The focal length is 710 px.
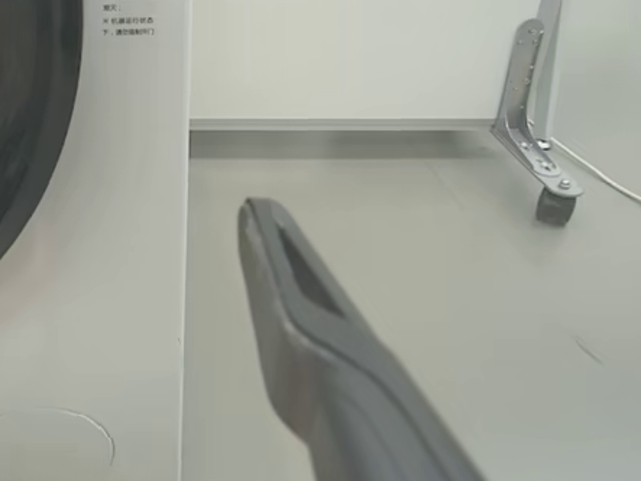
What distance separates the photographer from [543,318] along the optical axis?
967 mm

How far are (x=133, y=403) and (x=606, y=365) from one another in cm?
57.1

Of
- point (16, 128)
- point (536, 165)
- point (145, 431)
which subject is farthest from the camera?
point (536, 165)

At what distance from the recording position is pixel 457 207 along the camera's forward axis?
1.179 meters

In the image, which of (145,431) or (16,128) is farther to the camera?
(145,431)

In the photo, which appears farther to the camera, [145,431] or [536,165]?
[536,165]

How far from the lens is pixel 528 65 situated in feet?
3.871

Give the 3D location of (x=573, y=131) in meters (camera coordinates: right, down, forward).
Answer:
(0.445, -0.203, 1.448)

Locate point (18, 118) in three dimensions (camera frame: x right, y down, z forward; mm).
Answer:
(-164, -68, 365)

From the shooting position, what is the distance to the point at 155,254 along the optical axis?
488 millimetres

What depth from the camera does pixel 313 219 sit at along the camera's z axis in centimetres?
110.7

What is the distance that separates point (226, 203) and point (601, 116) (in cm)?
79.7

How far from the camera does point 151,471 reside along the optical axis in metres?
0.615

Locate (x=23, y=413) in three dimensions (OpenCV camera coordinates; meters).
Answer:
(-0.233, 0.141, 0.538)

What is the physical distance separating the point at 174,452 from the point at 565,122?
1.116 meters

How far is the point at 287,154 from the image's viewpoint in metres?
1.275

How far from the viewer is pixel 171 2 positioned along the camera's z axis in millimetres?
397

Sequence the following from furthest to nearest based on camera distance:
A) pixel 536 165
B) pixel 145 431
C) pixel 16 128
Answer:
pixel 536 165, pixel 145 431, pixel 16 128

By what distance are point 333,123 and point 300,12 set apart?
0.196m

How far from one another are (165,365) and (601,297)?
25.85 inches

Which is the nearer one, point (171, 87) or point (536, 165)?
point (171, 87)

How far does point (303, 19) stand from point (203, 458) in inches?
25.97

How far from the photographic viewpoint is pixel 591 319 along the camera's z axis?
3.190 feet
